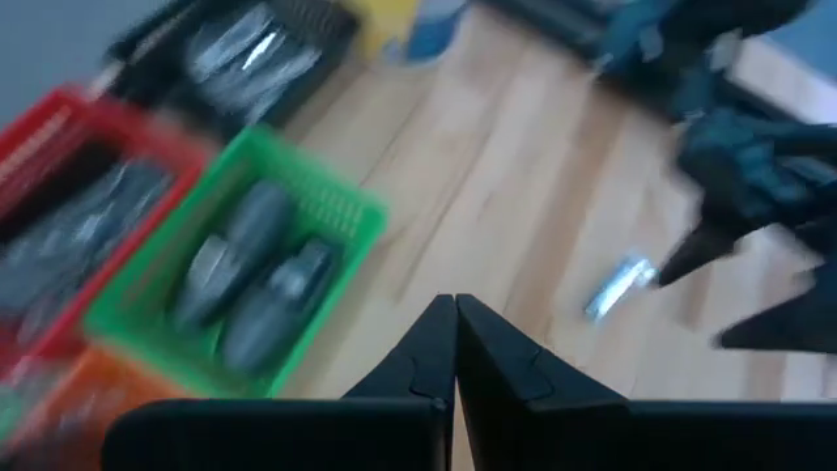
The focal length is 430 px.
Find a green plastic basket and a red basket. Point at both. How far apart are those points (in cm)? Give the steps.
Green plastic basket: at (341, 215), depth ≈ 30.6 cm
Red basket: at (68, 119), depth ≈ 26.9 cm
Gap across the image ≈ 17.9 cm
Depth gap = 30.6 - 26.9 = 3.7 cm
Straight-line distance = √(gap across the image² + depth gap²) = √(17.9² + 3.7²) = 18.3 cm
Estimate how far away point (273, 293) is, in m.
0.26
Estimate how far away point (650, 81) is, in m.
0.42
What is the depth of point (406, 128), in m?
0.37
